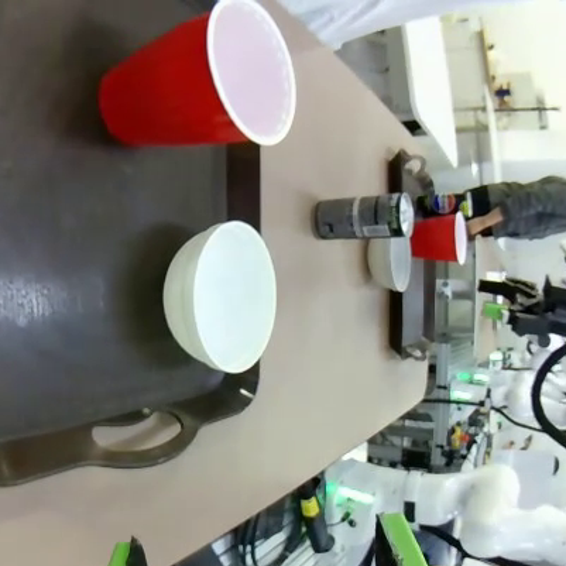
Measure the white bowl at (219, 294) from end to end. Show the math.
True size ≈ 10.3 cm
Endpoints: (219, 223), (219, 370)
Size in the image = 370 - 223 = 147 px
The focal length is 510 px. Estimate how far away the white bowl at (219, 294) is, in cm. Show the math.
Depth = focal length * true size / size in the image = 510 * 10.3 / 147 = 35.7 cm
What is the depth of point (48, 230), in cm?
29.4
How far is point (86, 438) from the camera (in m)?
0.319
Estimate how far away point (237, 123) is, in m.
0.266
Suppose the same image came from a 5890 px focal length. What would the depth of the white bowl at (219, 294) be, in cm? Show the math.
Depth = focal length * true size / size in the image = 5890 * 10.3 / 147 = 412.7 cm
